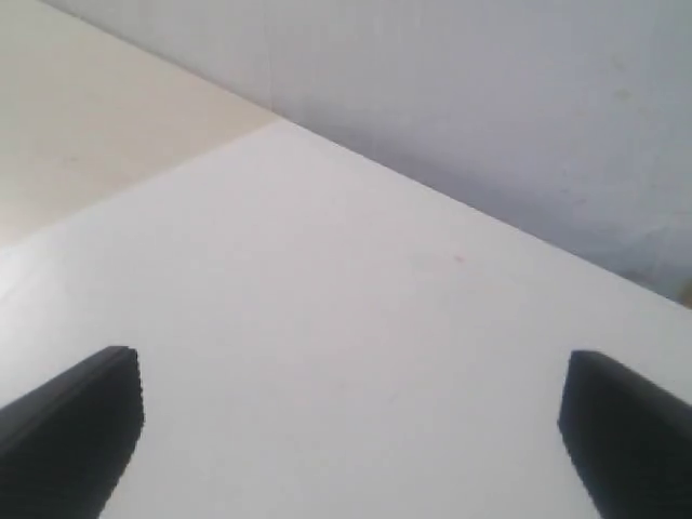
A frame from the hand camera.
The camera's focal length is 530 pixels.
Question: What is the Euclidean distance between the point at (630, 288) and the point at (412, 128)?
A. 15.4 cm
B. 3.4 cm
C. 7.3 cm
D. 32.7 cm
Answer: D

Question: How far are the point at (359, 362) and the point at (217, 494) from each other?
A. 50.1 cm
B. 87.5 cm
C. 28.7 cm
D. 16.4 cm
Answer: D

Question: Is the camera more than 39 cm away from the point at (359, 362)?
A. Yes
B. No
Answer: A

Question: What's the range from the camera to the point at (103, 425)?
A. 10.2 cm
B. 6.2 cm
Answer: A

Question: From the camera, how far is the point at (291, 407)?
A. 69.2 cm
B. 45.2 cm
C. 106.0 cm
D. 29.5 cm
Answer: B

Question: How far away does the point at (412, 128) sit from the point where this was shot?
A. 71.0 cm
B. 191.1 cm
C. 116.5 cm
Answer: A

Question: Quick one: depth of the point at (20, 41)?
A. 38.9 cm
B. 63.8 cm
C. 104.5 cm
D. 171.2 cm
Answer: C

Question: Find the depth of the point at (217, 494).
A. 39.1 cm
B. 55.5 cm
Answer: A

